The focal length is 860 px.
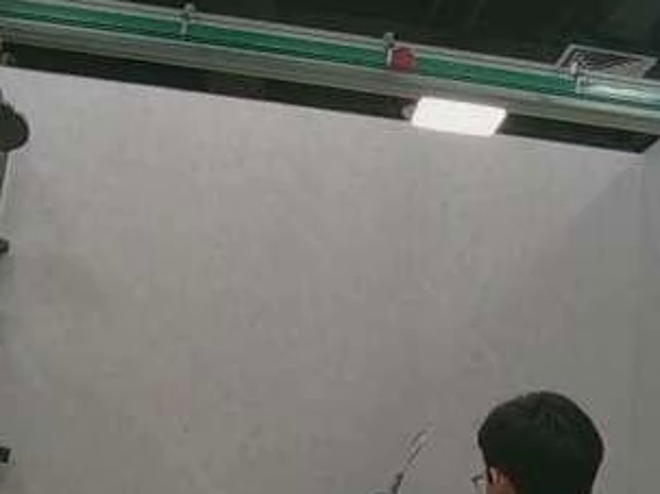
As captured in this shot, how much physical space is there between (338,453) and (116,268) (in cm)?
79.7

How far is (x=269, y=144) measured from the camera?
250.3cm

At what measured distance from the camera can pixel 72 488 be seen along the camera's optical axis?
7.133ft

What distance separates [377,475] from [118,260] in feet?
3.046

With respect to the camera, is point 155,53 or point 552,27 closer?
point 155,53

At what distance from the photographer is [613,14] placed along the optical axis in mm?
4719

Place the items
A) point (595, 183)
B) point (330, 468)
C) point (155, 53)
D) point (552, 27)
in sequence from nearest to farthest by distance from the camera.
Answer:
point (330, 468) → point (595, 183) → point (155, 53) → point (552, 27)

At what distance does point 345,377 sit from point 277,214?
50.1 cm

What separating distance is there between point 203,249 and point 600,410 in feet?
3.954

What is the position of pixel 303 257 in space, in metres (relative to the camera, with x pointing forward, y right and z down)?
(2.428, -0.075, 0.034)

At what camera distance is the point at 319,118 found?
2.515m

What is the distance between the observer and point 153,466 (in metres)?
2.218

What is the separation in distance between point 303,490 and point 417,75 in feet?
8.750

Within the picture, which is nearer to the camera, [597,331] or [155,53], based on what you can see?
[597,331]

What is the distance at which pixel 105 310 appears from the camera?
2312mm

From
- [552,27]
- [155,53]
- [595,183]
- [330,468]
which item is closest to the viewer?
[330,468]

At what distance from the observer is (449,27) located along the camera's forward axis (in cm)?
555.7

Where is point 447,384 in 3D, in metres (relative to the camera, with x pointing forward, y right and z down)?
(2.389, 0.329, 0.386)

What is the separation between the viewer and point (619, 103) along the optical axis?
14.878 feet

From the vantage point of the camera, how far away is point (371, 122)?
8.250 ft

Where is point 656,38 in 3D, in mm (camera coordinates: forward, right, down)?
(5410, 1957, -1241)

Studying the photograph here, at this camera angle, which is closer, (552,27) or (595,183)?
(595,183)

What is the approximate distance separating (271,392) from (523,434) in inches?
42.19
